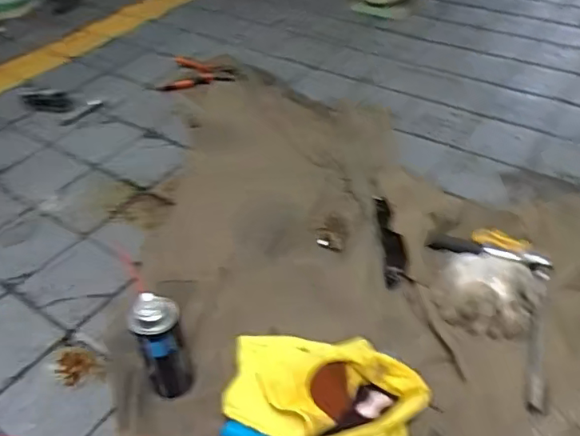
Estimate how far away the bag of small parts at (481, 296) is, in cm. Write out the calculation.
Opposite edges: (430, 288), (545, 288)
Physical size across the line of sight ≈ 18.2 cm
Apparent size = 545 - 430 = 115 px
Focal length ≈ 550 px
Distance from the camera = focal length · physical size / apparent size = 550 · 18.2 / 115 = 87.0 cm
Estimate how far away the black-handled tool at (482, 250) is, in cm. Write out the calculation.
Opposite edges: (432, 237), (552, 270)
Physical size across the line of sight ≈ 20.8 cm
Apparent size = √((552 - 432)² + (270 - 237)²) = 124 px
Distance from the camera = focal length · physical size / apparent size = 550 · 20.8 / 124 = 92.3 cm
